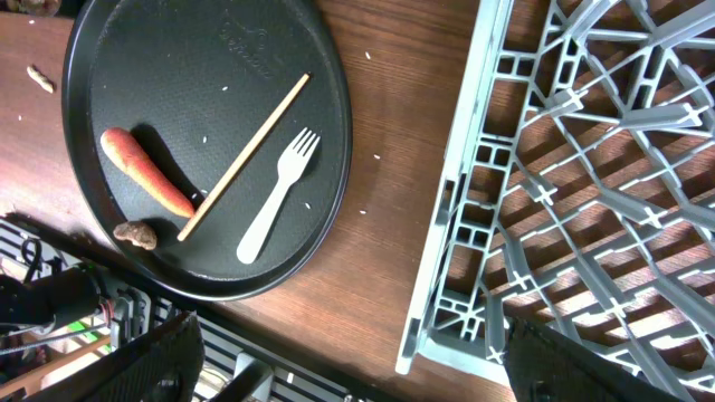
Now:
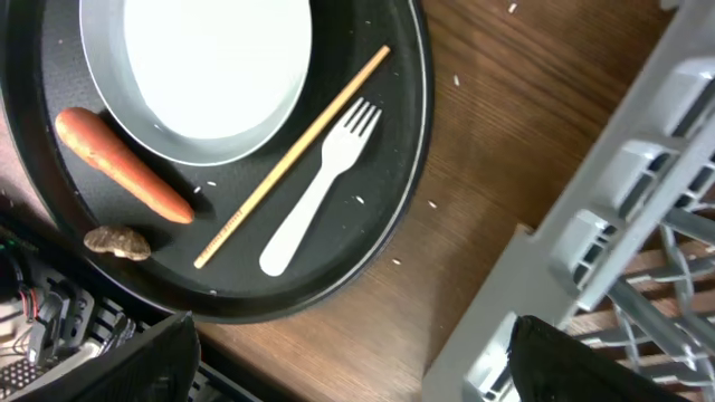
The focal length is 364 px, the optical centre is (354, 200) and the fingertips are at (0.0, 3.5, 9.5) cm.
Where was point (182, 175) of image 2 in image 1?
[184, 179]
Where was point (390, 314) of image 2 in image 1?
[369, 259]
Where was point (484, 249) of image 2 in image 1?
[426, 183]
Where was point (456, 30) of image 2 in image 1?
[357, 19]
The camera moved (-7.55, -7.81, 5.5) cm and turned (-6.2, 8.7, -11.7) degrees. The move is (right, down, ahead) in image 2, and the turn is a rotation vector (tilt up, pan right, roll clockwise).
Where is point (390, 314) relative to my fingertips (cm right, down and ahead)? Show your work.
In image 1: (369, 259)
Lens distortion: small
With the camera's turn undone = (369, 259) rotated by (6.2, -8.7, 11.7) degrees = (306, 216)
Disparity in y = 216 − 314 = -98 px
Pixels from centre = 216 − 200 = 16 px
Depth = (focal length × move down − pixels from centre × move ahead) ÷ disparity = (364 × (-7.81) − 16 × 5.5) ÷ (-98) = (-2842.84 − 88) ÷ (-98) = -2930.84 ÷ (-98) = 29.9 cm
Right of the camera = (x − centre x) × depth ÷ focal length = (390 − 354) × 29.9 ÷ 364 = 3.0 cm
Down from the camera = (y − centre y) × depth ÷ focal length = (314 − 200) × 29.9 ÷ 364 = 9.4 cm
From the fingertips = (right, down, depth) − fingertips = (3.0, 9.4, 29.9) − (0.0, 3.5, 9.5) = (3.0, 5.9, 20.4) cm
Is that point where the fingertips would close? no
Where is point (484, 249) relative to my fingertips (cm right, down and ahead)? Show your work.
In image 1: (426, 183)
Lens distortion: small
With the camera's turn undone = (426, 183) rotated by (6.2, -8.7, 11.7) degrees = (376, 153)
Disparity in x = 376 − 484 = -108 px
Pixels from centre = 376 − 354 = 22 px
Depth = (focal length × move right − pixels from centre × move ahead) ÷ disparity = (364 × (-7.55) − 22 × 5.5) ÷ (-108) = (-2748.2 − 121) ÷ (-108) = -2869.2 ÷ (-108) = 26.6 cm
Right of the camera = (x − centre x) × depth ÷ focal length = (484 − 354) × 26.6 ÷ 364 = 9.5 cm
Down from the camera = (y − centre y) × depth ÷ focal length = (249 − 200) × 26.6 ÷ 364 = 3.6 cm
From the fingertips = (right, down, depth) − fingertips = (9.5, 3.6, 26.6) − (0.0, 3.5, 9.5) = (9.5, 0.1, 17.1) cm
Is that point where the fingertips would close? no
